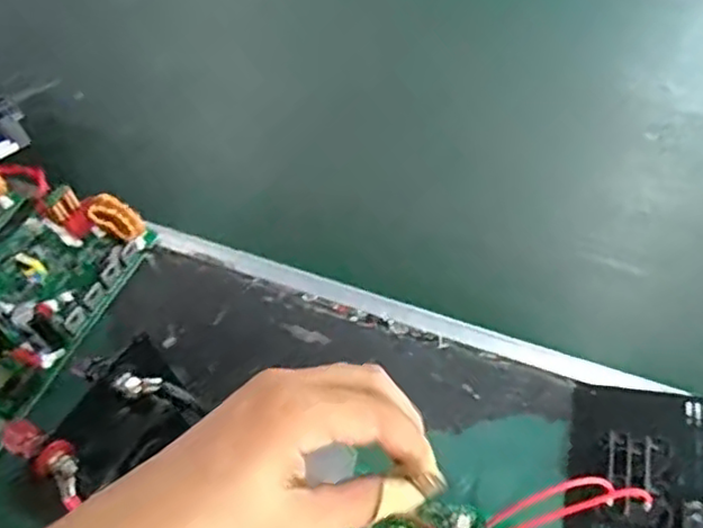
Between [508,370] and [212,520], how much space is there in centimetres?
24.1

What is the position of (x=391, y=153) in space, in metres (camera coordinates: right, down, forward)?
(0.091, -0.234, 1.467)

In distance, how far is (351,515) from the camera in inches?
11.40

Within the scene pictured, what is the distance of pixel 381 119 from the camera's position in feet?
4.623

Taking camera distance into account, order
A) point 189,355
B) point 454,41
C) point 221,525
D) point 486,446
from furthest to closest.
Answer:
point 454,41, point 189,355, point 486,446, point 221,525

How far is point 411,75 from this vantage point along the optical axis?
4.489 ft

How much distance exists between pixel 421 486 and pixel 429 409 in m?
0.140

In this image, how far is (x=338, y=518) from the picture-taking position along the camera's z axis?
0.288m

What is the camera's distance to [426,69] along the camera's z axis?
1.360 meters

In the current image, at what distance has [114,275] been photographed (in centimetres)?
48.8

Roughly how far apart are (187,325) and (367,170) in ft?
3.507

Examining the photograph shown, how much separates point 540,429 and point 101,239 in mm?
335

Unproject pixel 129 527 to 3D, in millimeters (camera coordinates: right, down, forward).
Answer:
(-82, 98, 268)

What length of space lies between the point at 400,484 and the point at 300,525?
4.6cm

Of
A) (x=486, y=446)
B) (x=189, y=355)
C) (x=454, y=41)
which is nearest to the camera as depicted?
(x=486, y=446)

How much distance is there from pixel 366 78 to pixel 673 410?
3.545 feet

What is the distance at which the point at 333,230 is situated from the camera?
1594 millimetres

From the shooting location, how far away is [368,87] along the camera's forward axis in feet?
4.573

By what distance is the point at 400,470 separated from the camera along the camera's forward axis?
0.300 meters

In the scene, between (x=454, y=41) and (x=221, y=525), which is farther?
(x=454, y=41)

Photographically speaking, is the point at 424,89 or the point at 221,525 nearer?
the point at 221,525

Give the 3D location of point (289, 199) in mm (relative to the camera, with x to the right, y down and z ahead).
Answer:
(-135, -146, 1589)

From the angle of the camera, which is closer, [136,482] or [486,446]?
[136,482]
